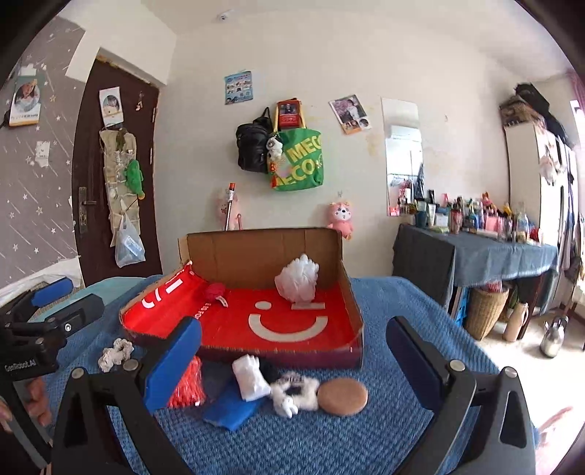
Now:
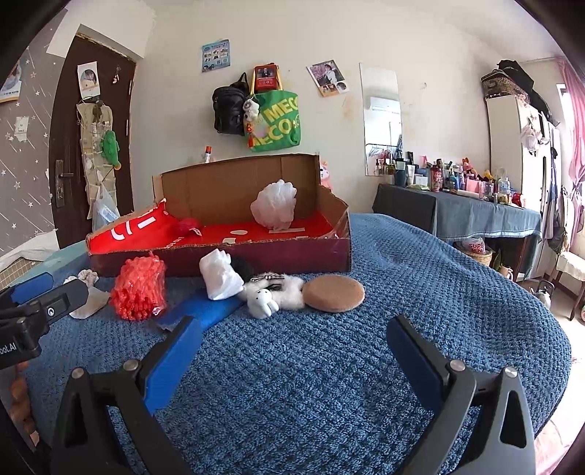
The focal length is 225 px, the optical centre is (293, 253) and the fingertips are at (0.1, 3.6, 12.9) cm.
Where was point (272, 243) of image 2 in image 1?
[295, 353]
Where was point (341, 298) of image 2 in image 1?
[348, 405]
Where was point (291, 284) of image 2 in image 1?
[309, 388]
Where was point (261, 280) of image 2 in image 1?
[285, 382]
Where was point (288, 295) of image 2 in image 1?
[306, 401]
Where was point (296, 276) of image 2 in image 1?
[314, 376]
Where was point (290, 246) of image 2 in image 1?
[310, 356]
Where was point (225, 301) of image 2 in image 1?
[256, 400]
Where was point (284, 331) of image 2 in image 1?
[301, 430]
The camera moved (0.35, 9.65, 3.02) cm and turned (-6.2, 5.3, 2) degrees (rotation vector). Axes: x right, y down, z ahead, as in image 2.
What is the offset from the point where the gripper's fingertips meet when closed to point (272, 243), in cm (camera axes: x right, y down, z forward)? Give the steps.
Same point in image 1: (295, 353)
Lens distortion: too large to triangulate
Depth ~ 21.4 cm
Right of the camera = (x - centre x) * depth / focal length = (272 - 293) * 21.4 / 225 = -2.0 cm
Down from the camera = (y - centre y) * depth / focal length = (243 - 253) * 21.4 / 225 = -1.0 cm
From the fingertips = (right, down, depth) - fingertips = (-2.0, -1.0, 21.4) - (0.1, 3.6, 12.9) = (-2.1, -4.6, 8.5) cm
Between the fingers? no
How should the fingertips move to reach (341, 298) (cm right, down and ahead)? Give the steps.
Same point in image 1: (348, 405)
Lens distortion: too large to triangulate
Depth ~ 17.8 cm
Right of the camera ~ 4.0 cm
Down from the camera ~ 3.7 cm
From the fingertips = (right, down, depth) - fingertips = (4.0, 3.7, 17.8) - (0.1, 3.6, 12.9) = (3.9, 0.1, 4.9) cm
Between the fingers? no
